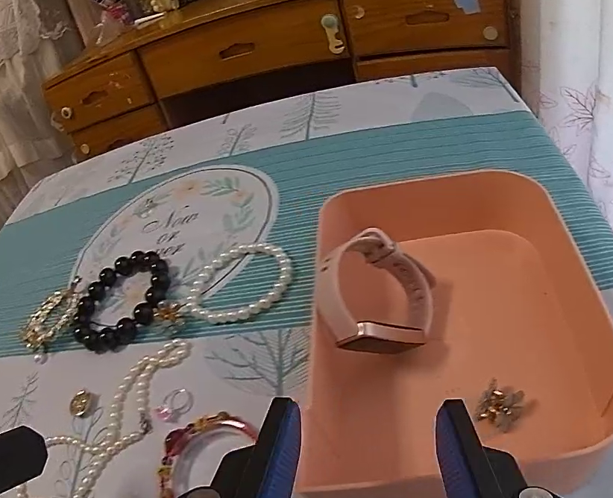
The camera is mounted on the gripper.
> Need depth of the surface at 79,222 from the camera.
Depth: 46.5 centimeters.
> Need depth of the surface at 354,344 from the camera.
Depth: 20.5 centimeters.
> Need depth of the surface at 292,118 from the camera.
Depth: 49.1 centimeters.
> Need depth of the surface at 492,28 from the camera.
Depth: 82.2 centimeters.
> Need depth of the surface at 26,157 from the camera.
Depth: 116.2 centimeters.
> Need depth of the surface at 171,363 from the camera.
Depth: 26.9 centimeters.
